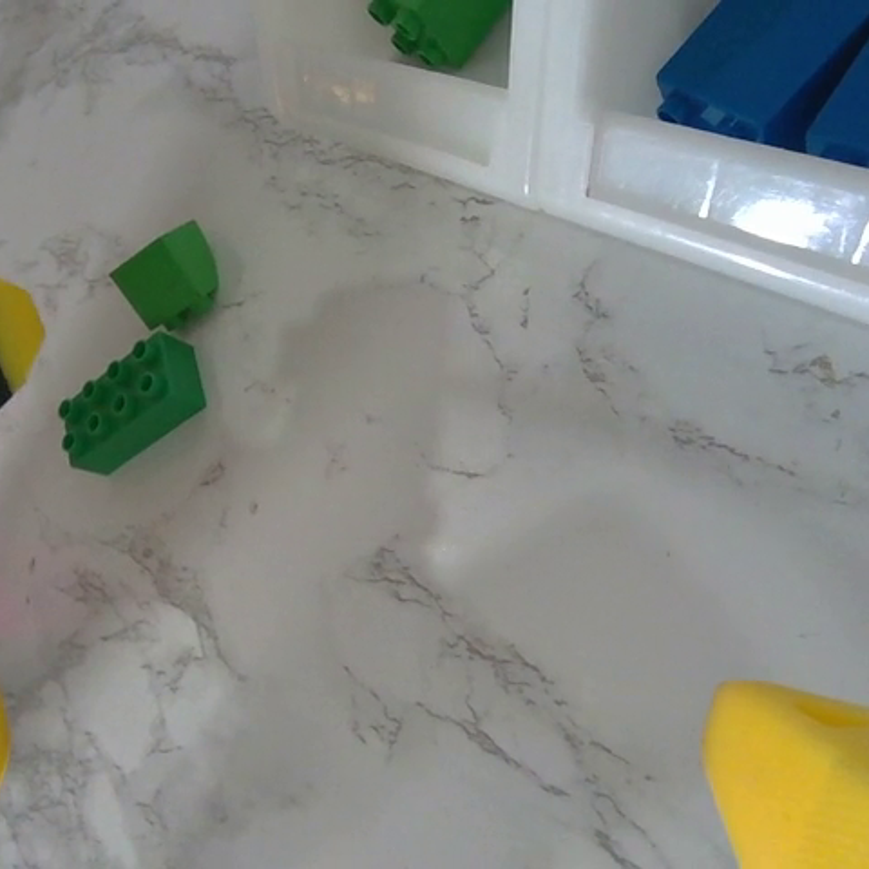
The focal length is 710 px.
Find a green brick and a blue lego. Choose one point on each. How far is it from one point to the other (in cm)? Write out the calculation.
Green brick: pixel (147, 393), depth: about 27.5 cm
Blue lego: pixel (755, 73), depth: about 16.2 cm
Difference in the image plane: about 18.4 cm
Depth difference = 27.5 - 16.2 = 11.3 cm
Total distance = sqrt(difference in the image plane^2 + depth difference^2) = sqrt(18.4^2 + 11.3^2) = 21.6 cm
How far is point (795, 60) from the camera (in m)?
0.158
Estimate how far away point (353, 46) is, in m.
0.259
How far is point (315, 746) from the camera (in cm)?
22.5
